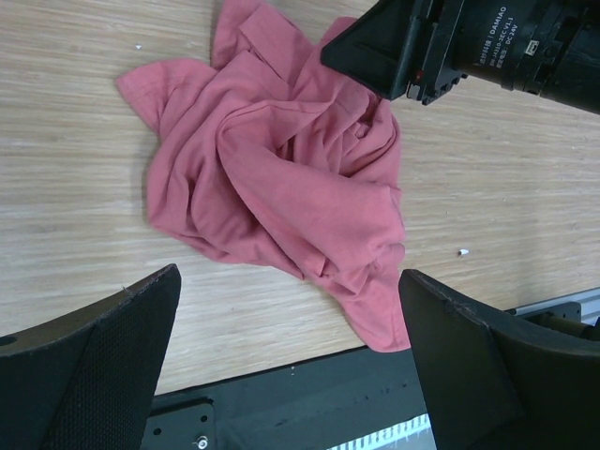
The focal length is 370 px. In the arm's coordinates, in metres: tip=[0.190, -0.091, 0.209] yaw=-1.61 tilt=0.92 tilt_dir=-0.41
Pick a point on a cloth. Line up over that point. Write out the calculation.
Cloth: pixel (276, 164)
Where the gripper would land: (204, 240)
Offset right in the picture ~ 0.047 m
Offset up in the picture ~ 0.060 m
Picture right, in the arm's axes = (cos(yaw), sin(yaw)) = (cos(-1.61), sin(-1.61)) = (-0.039, -0.999)
Picture up, in the arm's axes = (-sin(yaw), cos(yaw)) = (0.999, -0.039)
Move = offset right * picture right + offset up * picture up = 0.047 * (-0.039, -0.999) + 0.060 * (0.999, -0.039) = (0.058, -0.049) m
Target = tip + move = (0.190, -0.091) + (0.058, -0.049) = (0.248, -0.140) m
Distance to move = sqrt(0.058**2 + (-0.049)**2) = 0.076 m
Lined up before the move (within 0.02 m)? 0.076 >= 0.02, so no
